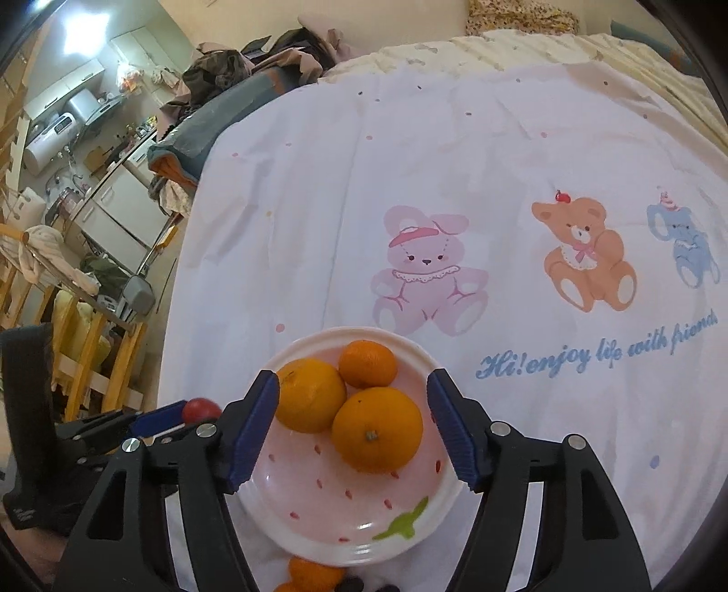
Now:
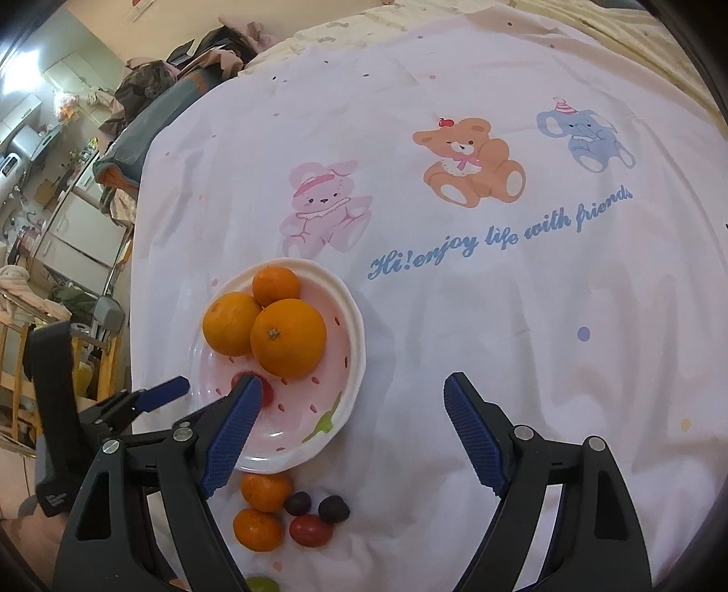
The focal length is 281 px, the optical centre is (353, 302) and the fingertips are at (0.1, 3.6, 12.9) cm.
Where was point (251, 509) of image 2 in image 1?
[294, 585]
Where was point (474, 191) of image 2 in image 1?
[590, 291]
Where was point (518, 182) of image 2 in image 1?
[629, 288]
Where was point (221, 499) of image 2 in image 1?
[254, 561]
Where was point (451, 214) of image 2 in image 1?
[568, 317]
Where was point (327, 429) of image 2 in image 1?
[407, 534]
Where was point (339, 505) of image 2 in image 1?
out of view
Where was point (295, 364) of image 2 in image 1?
[383, 464]
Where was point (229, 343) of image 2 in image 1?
[303, 423]
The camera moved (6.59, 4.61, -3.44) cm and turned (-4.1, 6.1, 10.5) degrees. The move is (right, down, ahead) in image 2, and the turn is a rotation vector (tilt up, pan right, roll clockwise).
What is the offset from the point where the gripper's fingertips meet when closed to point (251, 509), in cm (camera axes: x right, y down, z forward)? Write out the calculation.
Match in image 1: (294, 585)
Lens distortion: too large to triangulate
Depth by eye ≈ 17.8 cm
Right of the camera ≈ -8.6 cm
Down from the camera ≈ 17.5 cm
Offset = (right, down, depth) - fingertips = (-8.6, 17.5, 17.8) - (0.1, 3.6, 12.9) = (-8.7, 13.9, 4.9) cm
Would closing now pinch that exact spot? no
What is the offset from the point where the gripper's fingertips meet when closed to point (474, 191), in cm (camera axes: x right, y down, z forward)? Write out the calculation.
Match in image 1: (590, 291)
Lens distortion: too large to triangulate
Depth by eye ≈ 22.7 cm
Right of the camera ≈ 11.2 cm
Down from the camera ≈ -10.3 cm
Offset = (right, down, depth) - fingertips = (11.2, -10.3, 22.7) - (0.1, 3.6, 12.9) = (11.1, -13.9, 9.8) cm
Would closing now pinch that exact spot? no
